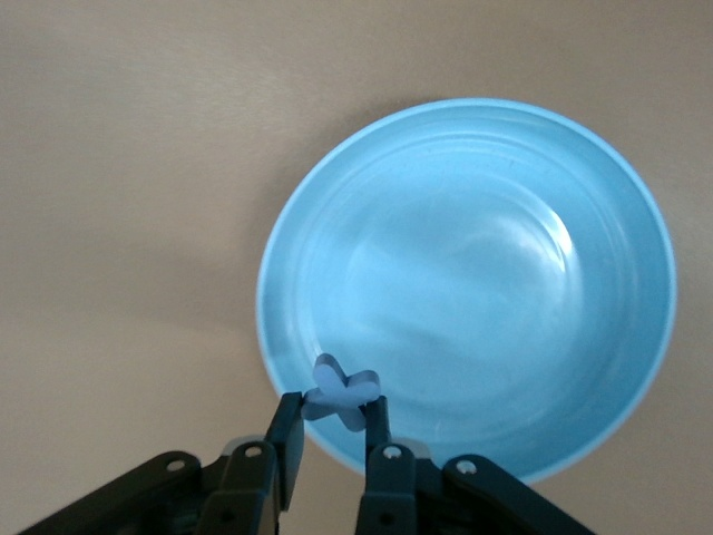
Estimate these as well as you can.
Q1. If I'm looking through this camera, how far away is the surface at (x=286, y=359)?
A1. 22.3 cm

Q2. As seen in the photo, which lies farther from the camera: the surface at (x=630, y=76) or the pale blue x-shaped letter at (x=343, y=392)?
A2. The surface at (x=630, y=76)

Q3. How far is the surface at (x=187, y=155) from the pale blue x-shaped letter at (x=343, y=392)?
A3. 14.9 cm

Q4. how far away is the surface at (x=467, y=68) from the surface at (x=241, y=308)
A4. 16.9 cm

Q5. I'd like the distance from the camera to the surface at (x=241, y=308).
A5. 23.7 cm

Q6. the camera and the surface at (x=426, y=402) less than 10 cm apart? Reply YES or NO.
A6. NO

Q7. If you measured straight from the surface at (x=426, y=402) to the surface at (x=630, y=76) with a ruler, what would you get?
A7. 19.5 cm

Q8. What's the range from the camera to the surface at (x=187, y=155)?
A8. 21.8 cm

